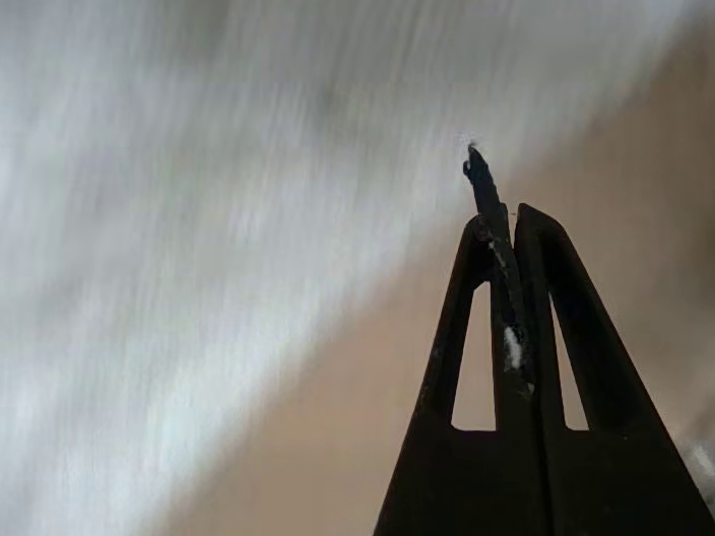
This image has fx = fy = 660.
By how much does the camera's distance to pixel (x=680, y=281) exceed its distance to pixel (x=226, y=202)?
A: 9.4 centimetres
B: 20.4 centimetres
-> B
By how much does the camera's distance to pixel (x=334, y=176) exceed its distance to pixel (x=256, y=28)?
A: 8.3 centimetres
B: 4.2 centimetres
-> B
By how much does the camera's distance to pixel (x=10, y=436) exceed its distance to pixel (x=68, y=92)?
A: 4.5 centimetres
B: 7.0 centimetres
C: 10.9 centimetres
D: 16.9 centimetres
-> B
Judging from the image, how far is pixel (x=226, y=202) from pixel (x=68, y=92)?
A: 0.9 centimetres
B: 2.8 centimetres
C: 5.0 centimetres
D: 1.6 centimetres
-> C
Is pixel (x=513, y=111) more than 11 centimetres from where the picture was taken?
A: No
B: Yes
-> B
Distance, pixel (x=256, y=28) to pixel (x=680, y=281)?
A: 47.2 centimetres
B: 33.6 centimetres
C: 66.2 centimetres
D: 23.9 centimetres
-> B
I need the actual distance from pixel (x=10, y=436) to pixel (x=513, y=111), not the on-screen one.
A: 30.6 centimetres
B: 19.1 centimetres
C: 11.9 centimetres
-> B
